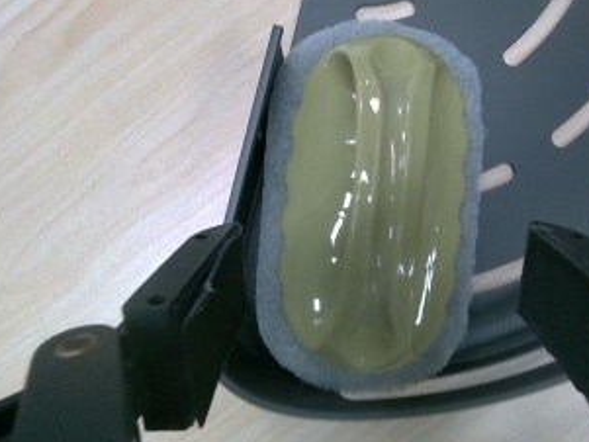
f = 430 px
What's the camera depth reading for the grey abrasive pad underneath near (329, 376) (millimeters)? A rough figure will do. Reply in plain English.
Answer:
From the viewpoint of this photo, the grey abrasive pad underneath near (329, 376) is 152 mm away.
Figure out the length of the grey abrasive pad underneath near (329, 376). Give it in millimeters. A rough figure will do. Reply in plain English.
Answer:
The true length of the grey abrasive pad underneath near (329, 376), not its pixel size, is 132 mm.
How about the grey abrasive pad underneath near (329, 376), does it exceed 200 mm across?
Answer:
no
